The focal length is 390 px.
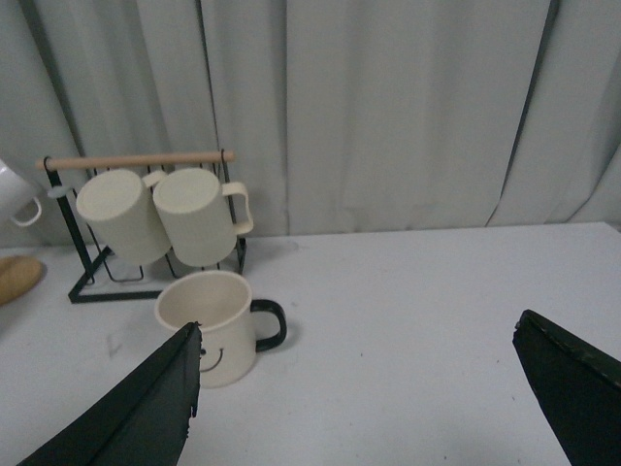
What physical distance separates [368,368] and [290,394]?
3.45 inches

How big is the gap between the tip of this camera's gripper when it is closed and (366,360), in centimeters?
34.4

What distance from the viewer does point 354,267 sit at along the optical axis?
57.3 cm

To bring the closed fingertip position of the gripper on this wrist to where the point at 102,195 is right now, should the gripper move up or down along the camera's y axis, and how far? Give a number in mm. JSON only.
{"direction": "up", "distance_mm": 69}

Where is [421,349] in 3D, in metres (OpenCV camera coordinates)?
(0.124, 0.126, 0.433)

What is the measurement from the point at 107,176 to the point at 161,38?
0.17 metres

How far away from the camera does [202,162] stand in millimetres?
482

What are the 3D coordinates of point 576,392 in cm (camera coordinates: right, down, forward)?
(5.5, 3.2, 7.9)

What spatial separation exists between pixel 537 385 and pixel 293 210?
0.54 metres

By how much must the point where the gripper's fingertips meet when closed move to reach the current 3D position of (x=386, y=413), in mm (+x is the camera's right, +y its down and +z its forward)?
(64, 144, 265)

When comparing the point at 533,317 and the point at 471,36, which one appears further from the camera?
the point at 471,36

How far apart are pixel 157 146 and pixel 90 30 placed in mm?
155

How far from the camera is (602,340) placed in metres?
0.44

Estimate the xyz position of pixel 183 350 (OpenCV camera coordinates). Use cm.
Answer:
(-2.9, 2.6, 8.7)

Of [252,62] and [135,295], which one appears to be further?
[135,295]

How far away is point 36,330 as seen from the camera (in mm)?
474

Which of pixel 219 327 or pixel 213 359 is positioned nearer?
pixel 219 327

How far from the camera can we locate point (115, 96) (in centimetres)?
48.6

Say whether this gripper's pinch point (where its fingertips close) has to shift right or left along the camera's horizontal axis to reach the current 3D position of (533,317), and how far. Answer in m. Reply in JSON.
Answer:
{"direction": "right", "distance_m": 0.046}

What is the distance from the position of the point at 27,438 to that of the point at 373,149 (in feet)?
1.67

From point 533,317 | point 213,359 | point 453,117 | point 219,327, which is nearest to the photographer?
point 533,317

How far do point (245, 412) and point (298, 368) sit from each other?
0.07m

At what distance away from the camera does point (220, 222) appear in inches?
17.76

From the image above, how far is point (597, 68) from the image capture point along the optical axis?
48.7 centimetres

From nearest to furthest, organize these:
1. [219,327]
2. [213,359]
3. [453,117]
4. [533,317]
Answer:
1. [533,317]
2. [219,327]
3. [213,359]
4. [453,117]

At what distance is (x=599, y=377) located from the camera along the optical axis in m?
0.07

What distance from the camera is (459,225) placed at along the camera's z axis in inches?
25.83
